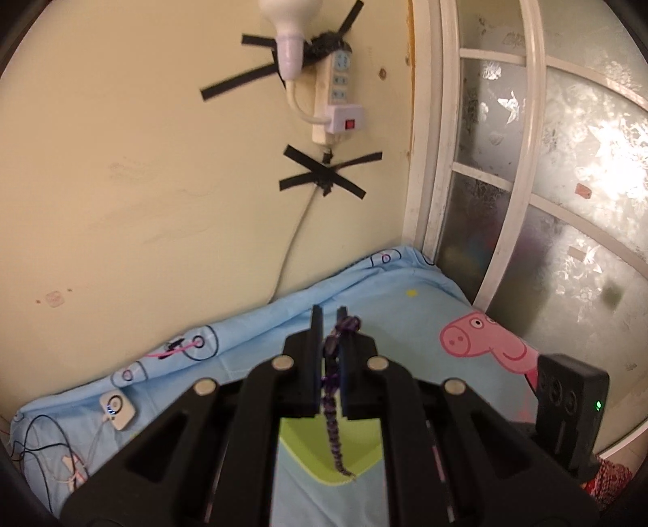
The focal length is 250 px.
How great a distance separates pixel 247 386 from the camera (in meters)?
0.067

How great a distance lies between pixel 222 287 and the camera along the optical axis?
1.280 feet

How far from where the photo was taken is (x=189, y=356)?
0.349 m

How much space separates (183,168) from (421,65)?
0.494m

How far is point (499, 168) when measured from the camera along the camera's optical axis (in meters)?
0.395

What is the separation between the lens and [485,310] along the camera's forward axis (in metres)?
0.507

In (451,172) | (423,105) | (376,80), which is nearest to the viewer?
(376,80)

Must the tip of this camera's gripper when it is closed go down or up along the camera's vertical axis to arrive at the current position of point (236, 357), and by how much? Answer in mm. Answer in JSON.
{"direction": "down", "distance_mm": 136}

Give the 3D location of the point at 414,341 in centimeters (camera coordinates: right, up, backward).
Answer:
(15.3, -14.7, -40.1)

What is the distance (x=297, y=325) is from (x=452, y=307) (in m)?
0.311

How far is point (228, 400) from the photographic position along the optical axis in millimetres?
68

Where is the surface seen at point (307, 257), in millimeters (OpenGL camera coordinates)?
(-37, 1, -477)

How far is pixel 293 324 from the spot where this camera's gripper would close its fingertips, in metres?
0.336

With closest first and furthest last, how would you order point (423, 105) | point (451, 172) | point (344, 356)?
point (344, 356) → point (423, 105) → point (451, 172)

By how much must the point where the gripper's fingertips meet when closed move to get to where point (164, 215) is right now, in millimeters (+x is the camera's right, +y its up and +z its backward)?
(-220, 93, -154)

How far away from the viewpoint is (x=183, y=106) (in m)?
0.234

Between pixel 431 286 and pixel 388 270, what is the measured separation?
0.104 metres

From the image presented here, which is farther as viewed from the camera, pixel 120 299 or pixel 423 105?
pixel 423 105

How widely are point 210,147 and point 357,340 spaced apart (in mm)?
311

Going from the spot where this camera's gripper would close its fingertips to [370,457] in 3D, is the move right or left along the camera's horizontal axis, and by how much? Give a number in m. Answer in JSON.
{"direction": "right", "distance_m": 0.053}

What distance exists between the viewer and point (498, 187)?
416 millimetres

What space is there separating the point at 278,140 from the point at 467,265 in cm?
52.7

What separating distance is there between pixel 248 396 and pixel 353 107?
14.31 inches

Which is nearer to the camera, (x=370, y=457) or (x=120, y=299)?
(x=370, y=457)

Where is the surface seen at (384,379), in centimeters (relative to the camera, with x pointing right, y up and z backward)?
(1.8, -3.9, -7.2)

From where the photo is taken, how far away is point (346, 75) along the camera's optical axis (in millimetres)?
302

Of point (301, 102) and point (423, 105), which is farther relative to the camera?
point (423, 105)
